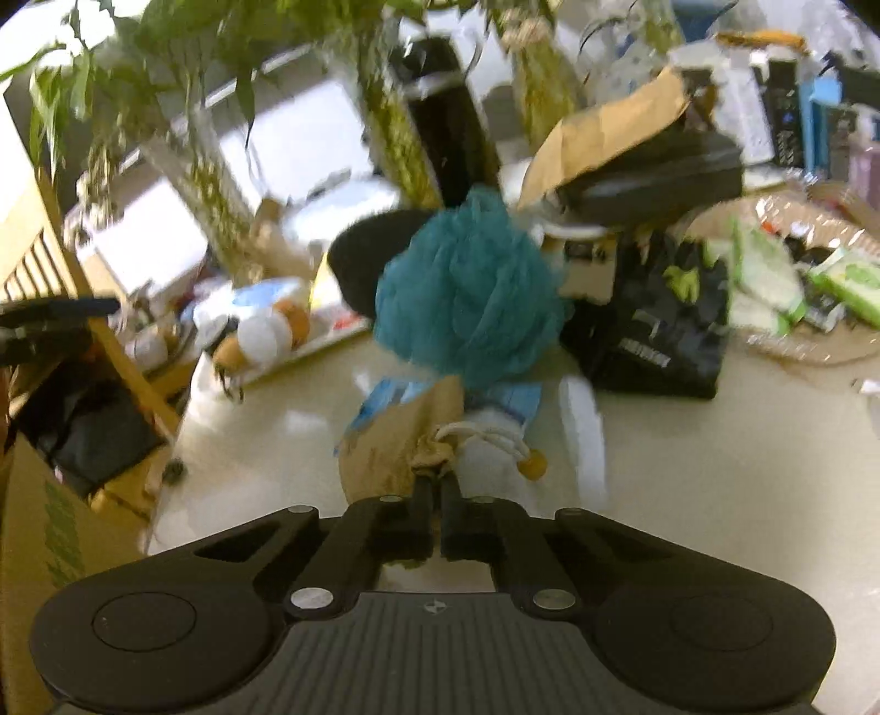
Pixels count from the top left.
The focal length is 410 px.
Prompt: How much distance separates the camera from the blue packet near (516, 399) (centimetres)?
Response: 25.8cm, roughly.

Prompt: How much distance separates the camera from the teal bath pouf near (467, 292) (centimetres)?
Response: 21.8cm, roughly.

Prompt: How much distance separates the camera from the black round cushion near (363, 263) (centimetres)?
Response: 35.1cm, roughly.

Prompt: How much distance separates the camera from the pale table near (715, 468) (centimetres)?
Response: 18.5cm, roughly.

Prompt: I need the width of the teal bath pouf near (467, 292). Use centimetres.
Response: I'd estimate 11.0cm.

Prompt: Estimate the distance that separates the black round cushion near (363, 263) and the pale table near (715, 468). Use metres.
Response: Best guess: 0.313m.

